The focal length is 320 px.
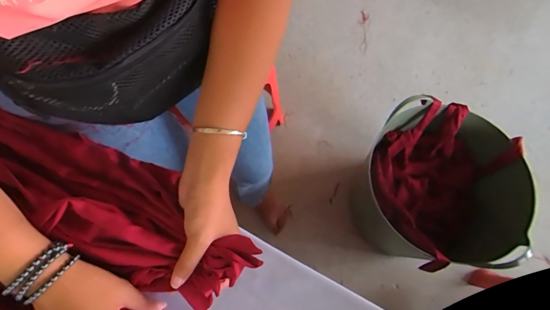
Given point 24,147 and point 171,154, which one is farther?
point 171,154

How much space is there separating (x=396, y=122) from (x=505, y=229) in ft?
1.180

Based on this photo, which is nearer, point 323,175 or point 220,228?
point 220,228

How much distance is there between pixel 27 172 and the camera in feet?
1.218

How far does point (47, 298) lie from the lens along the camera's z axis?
0.968 ft

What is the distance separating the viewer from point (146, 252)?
344 mm

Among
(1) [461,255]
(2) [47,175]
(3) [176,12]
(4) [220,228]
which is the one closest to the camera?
(3) [176,12]

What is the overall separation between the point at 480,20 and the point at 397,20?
31.6 cm

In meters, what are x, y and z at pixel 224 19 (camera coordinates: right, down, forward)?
(-0.049, -0.130, 0.310)

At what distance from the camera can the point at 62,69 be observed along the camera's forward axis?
0.257m

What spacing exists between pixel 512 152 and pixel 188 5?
82.7 cm

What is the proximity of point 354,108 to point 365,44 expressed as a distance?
29.9 cm

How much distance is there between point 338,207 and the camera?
1.094 metres

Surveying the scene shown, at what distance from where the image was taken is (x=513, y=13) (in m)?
1.139

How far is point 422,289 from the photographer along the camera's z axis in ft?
3.120

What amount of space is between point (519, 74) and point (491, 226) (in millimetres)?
672

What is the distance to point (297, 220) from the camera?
107.7cm

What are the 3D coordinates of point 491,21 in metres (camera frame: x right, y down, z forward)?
(0.753, -0.463, 1.121)

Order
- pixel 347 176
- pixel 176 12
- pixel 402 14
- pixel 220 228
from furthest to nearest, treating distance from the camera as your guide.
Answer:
pixel 402 14
pixel 347 176
pixel 220 228
pixel 176 12

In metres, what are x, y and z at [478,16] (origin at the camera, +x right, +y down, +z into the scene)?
(0.722, -0.489, 1.143)

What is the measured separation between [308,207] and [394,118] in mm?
392

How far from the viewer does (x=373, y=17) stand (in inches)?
52.67

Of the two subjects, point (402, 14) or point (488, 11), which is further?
point (402, 14)
